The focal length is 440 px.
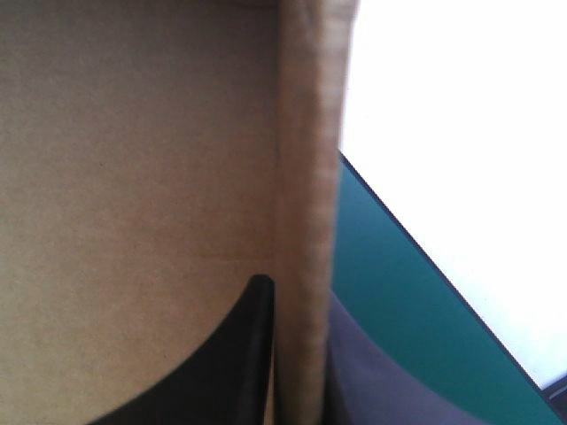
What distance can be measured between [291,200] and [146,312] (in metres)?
0.072

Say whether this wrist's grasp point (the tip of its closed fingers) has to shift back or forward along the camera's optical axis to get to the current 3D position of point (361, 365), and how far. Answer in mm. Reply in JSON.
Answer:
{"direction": "back", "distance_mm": 46}

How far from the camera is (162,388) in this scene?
0.223 ft

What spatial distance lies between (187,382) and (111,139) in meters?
0.100

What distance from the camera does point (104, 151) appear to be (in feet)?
0.485

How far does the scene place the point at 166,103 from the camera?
14.4cm

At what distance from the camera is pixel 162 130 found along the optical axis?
0.147m

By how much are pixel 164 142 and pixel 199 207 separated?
2.6cm

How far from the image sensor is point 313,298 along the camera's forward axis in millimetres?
103

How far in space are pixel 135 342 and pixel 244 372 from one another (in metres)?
0.115

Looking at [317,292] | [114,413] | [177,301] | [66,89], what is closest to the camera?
[114,413]

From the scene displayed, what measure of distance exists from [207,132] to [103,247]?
0.057m

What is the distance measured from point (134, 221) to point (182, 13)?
0.237ft

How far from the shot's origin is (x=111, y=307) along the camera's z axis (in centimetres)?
16.7

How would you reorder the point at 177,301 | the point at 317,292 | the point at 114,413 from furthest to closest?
the point at 177,301, the point at 317,292, the point at 114,413

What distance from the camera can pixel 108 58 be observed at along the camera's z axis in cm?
13.9

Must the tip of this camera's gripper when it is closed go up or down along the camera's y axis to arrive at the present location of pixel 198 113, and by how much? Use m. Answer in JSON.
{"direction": "up", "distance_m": 0.058}

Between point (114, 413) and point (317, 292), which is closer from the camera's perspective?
point (114, 413)

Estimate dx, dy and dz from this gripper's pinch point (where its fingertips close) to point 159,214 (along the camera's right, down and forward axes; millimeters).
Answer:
(-45, -24, 34)

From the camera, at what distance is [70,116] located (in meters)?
0.144

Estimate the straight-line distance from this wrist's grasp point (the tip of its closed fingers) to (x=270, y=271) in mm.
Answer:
44

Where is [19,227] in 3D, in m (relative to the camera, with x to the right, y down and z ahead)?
(-0.092, 0.012, 0.155)

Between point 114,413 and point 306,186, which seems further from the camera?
point 306,186

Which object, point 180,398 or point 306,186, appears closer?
point 180,398

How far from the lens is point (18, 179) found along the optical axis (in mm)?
149

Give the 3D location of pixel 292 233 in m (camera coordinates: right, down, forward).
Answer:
(0.004, 0.015, 0.156)

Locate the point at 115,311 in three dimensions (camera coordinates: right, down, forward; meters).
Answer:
(-0.063, 0.045, 0.168)
